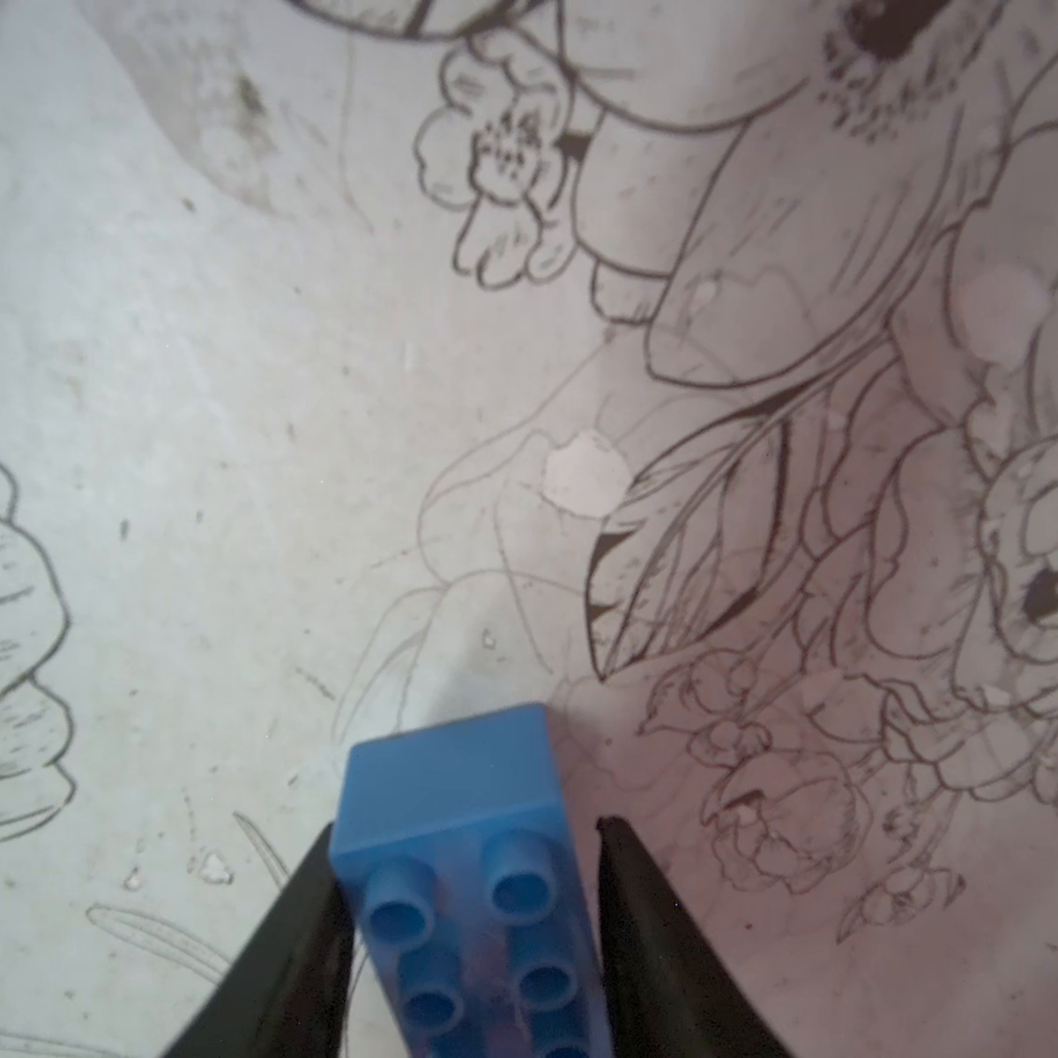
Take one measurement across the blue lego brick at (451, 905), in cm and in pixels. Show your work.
Physical size ≈ 3.0 cm
Edge pixels: (358, 926), (580, 878)
Size in pixels = √((580 - 358)² + (926 - 878)²) = 227 px
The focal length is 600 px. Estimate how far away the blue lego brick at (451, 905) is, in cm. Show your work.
Depth = focal length × physical size / size in pixels = 600 × 3.0 / 227 = 7.9 cm
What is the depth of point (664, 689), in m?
0.094
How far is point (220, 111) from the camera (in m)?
0.066
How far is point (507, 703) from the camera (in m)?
0.093
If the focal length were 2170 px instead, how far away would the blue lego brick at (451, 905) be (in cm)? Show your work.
Depth = focal length × physical size / size in pixels = 2170 × 3.0 / 227 = 28.7 cm
